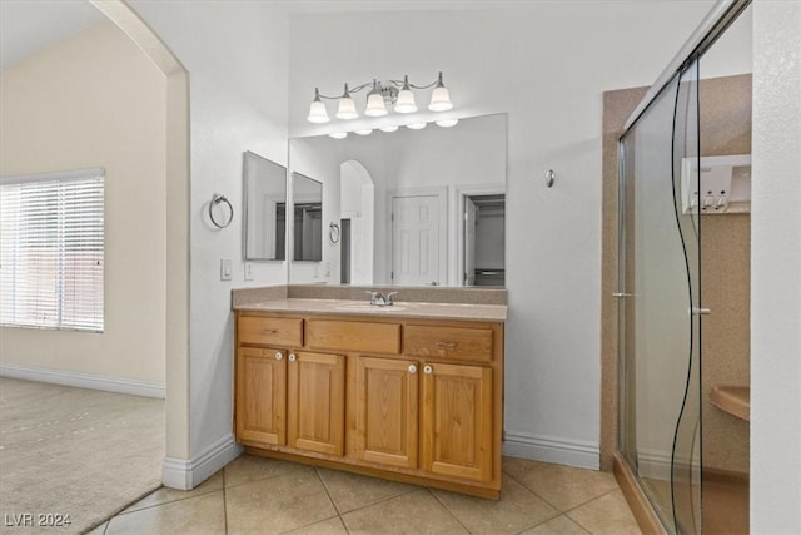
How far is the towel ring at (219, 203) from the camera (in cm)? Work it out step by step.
Edge pixels: (220, 194), (220, 229)
Physical span ≈ 18.8 cm
Span in pixels = 229 - 194 = 35 px
Focal length ≈ 440 px
Depth = focal length * physical span / span in pixels = 440 * 18.8 / 35 = 236.3 cm
